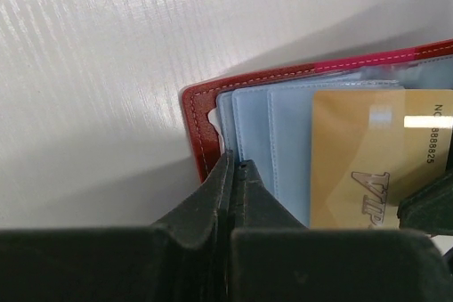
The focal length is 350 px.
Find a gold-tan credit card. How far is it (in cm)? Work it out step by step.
Location: (374, 159)
Edges: (310, 158), (446, 160)
Apparent span = √((446 − 310)² + (160 − 158)²) = 136 px
Actual span ≈ 5.3 cm
Depth = focal length × actual span ÷ apparent span = 350 × 5.3 ÷ 136 = 13.6 cm
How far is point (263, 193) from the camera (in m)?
0.100
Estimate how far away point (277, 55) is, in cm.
15.8
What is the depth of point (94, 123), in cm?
12.4
